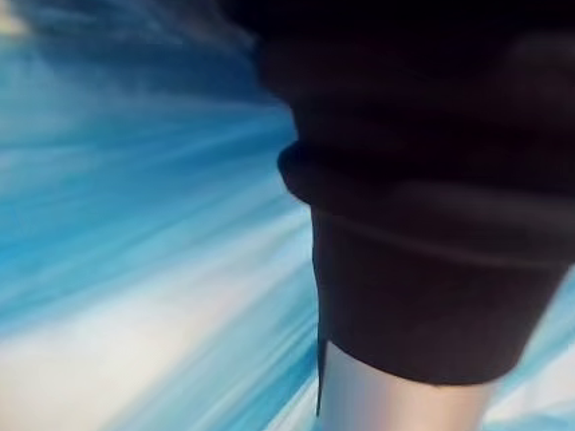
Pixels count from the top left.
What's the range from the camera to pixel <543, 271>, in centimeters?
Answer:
6.9
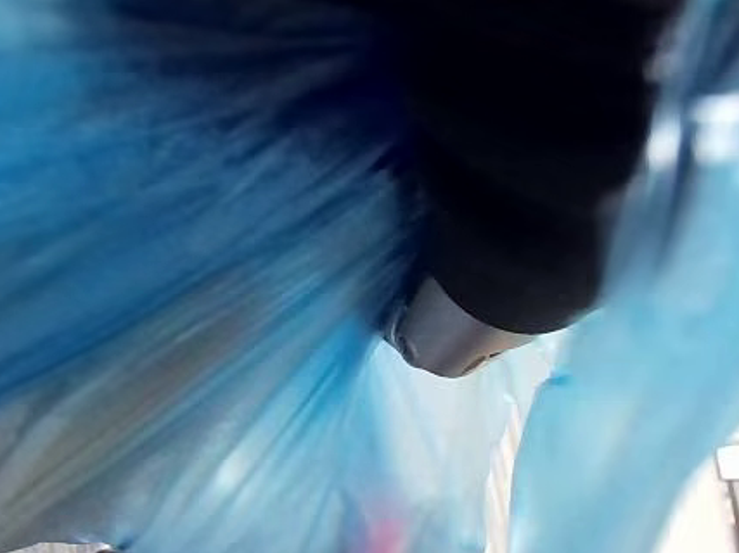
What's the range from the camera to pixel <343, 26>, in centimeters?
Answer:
7.1
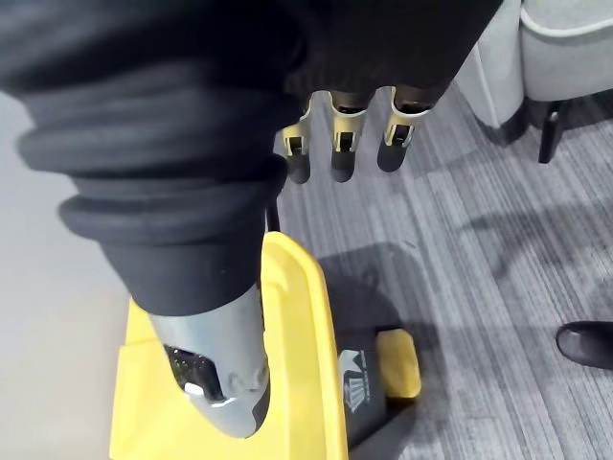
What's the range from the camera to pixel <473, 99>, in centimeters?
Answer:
42.3
